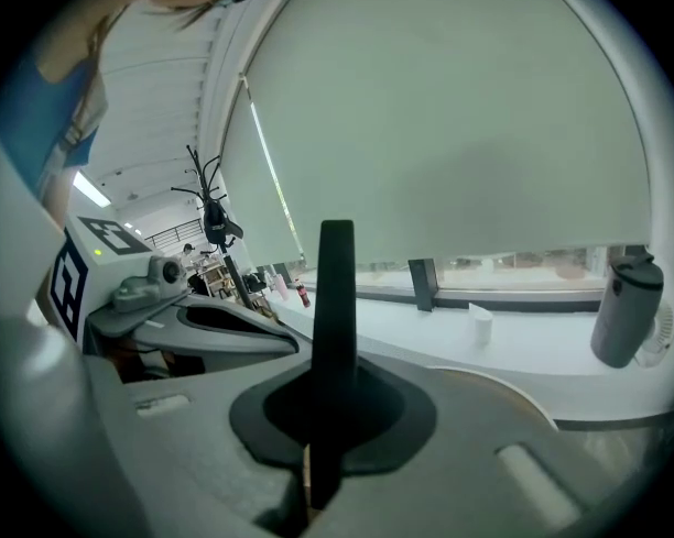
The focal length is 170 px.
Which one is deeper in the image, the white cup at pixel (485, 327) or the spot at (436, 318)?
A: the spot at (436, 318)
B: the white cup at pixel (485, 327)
A
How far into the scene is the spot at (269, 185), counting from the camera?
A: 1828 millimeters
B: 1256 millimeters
B
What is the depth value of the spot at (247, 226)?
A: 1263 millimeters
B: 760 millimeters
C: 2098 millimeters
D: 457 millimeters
C
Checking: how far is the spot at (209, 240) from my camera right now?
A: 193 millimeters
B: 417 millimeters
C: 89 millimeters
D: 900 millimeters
D
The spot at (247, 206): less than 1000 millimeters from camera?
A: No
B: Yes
A
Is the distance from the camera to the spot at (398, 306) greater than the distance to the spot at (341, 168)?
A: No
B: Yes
B
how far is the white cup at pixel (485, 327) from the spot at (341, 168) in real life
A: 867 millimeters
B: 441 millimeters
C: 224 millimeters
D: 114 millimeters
A
